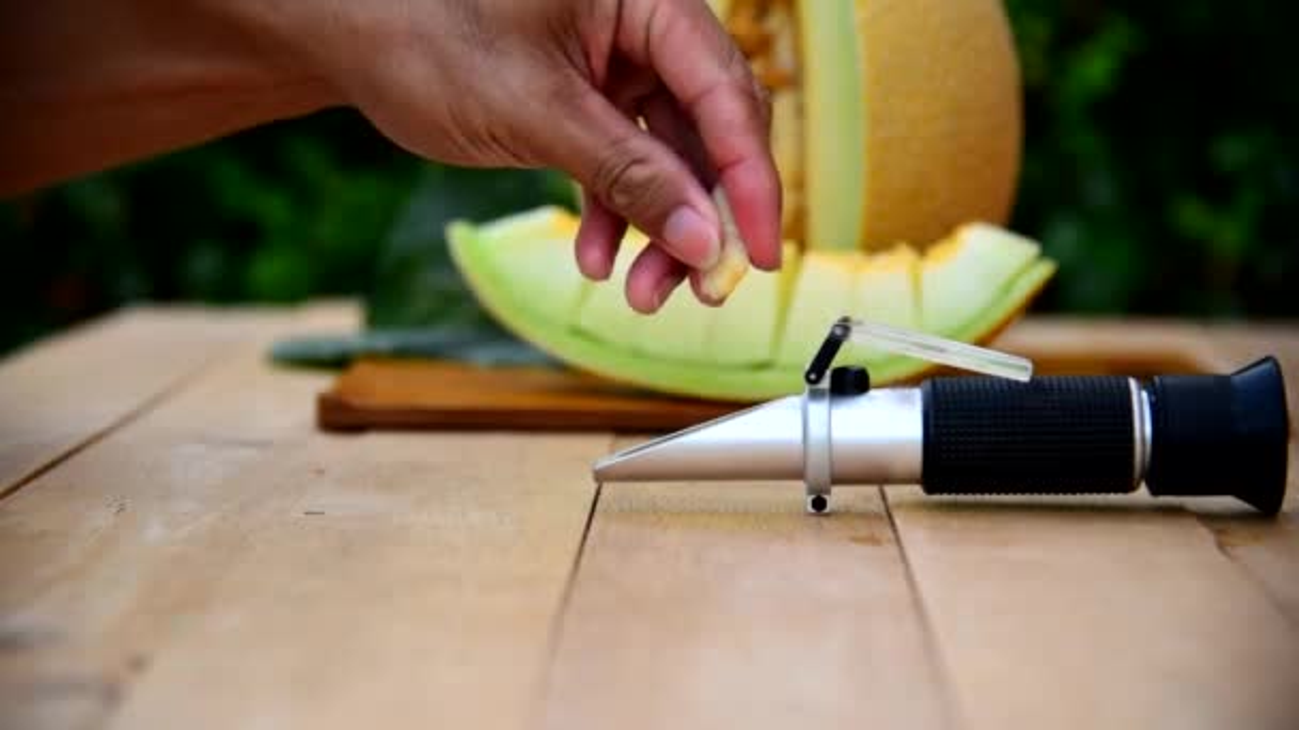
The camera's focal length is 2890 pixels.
1. Checking: how far is the black rubber grip near x=1028, y=436 from my camera right now? [cm] Roughly is fine. Answer in JSON.
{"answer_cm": 73}
2. Along the viewing direction, how far away is the melon wedge near x=750, y=312? [cm] Roughly is fine. Answer in JSON.
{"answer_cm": 89}
3. Range to the metal refractometer body? [cm] Roughly is fine. Answer in JSON.
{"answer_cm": 73}
4. How far is pixel x=874, y=244 from where the picture was taken? [cm] Roughly is fine. Answer in JSON.
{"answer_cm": 92}
5. So which is further, pixel x=676, y=225 or pixel x=866, y=133? Answer in JSON.
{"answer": "pixel x=866, y=133"}
